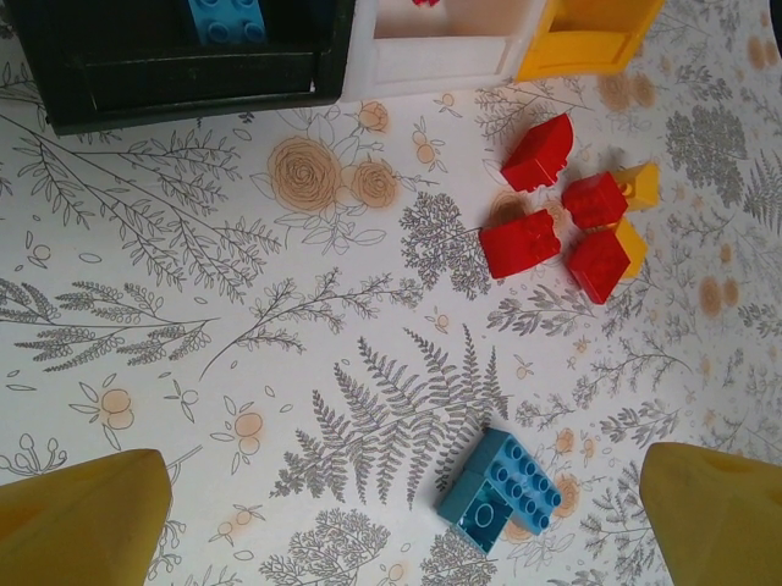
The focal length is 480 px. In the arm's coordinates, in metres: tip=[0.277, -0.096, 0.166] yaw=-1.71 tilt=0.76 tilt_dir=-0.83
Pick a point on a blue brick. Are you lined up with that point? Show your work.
Blue brick: at (224, 21)
Spot straight below the gripper: (233, 399)
Gap right in the image: about -0.016 m
Gap up in the image: about 0.169 m
Image right, in the arm's axes = (cos(yaw), sin(yaw)) = (cos(-1.71), sin(-1.71)) = (-0.139, -0.990)
Image up, in the arm's axes = (-sin(yaw), cos(yaw)) = (0.990, -0.139)
Move = gap right * image right + gap up * image up = -0.016 * (-0.139, -0.990) + 0.169 * (0.990, -0.139) = (0.170, -0.008) m
New position = tip + move = (0.277, -0.096) + (0.170, -0.008) = (0.447, -0.104) m
Length of the move = sqrt(0.170^2 + (-0.008)^2) = 0.170 m
Lined up (within 0.02 m)? 0.170 >= 0.02, so no
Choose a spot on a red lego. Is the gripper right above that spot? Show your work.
Red lego: at (539, 159)
Spot straight below the gripper: (233, 399)
Gap right in the image: about 0.173 m
Gap up in the image: about 0.139 m
Image right, in the arm's axes = (cos(yaw), sin(yaw)) = (cos(-1.71), sin(-1.71)) = (-0.139, -0.990)
Image up, in the arm's axes = (-sin(yaw), cos(yaw)) = (0.990, -0.139)
Move = gap right * image right + gap up * image up = 0.173 * (-0.139, -0.990) + 0.139 * (0.990, -0.139) = (0.114, -0.191) m
New position = tip + move = (0.277, -0.096) + (0.114, -0.191) = (0.391, -0.287) m
Length of the move = sqrt(0.114^2 + (-0.191)^2) = 0.222 m
Lined up (within 0.02 m)? 0.222 >= 0.02, so no
